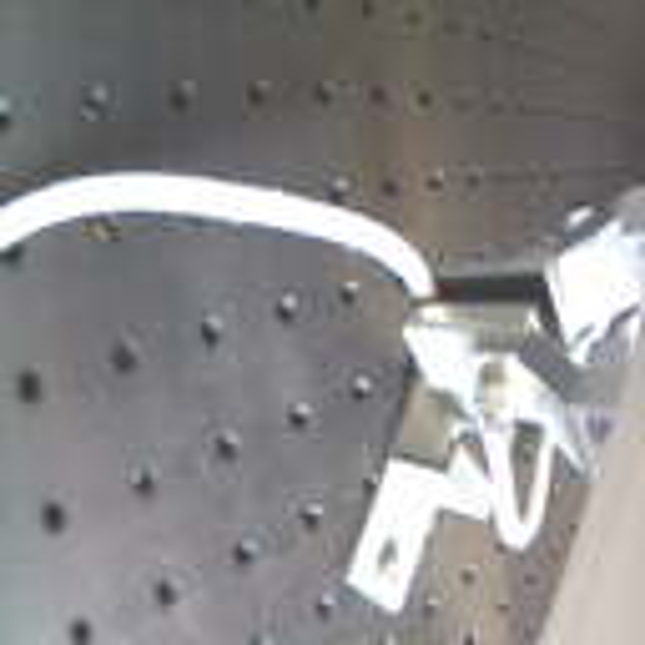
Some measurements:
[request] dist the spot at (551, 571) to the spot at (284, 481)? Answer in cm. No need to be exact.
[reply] roughly 18 cm
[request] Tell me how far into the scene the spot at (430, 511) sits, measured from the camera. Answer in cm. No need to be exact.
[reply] roughly 19 cm
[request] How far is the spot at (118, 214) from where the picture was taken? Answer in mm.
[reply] roughly 126 mm
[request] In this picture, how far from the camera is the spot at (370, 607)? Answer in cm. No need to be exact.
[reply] roughly 17 cm
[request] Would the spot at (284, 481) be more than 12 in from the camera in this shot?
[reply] no
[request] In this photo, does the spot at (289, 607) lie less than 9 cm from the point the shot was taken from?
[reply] no
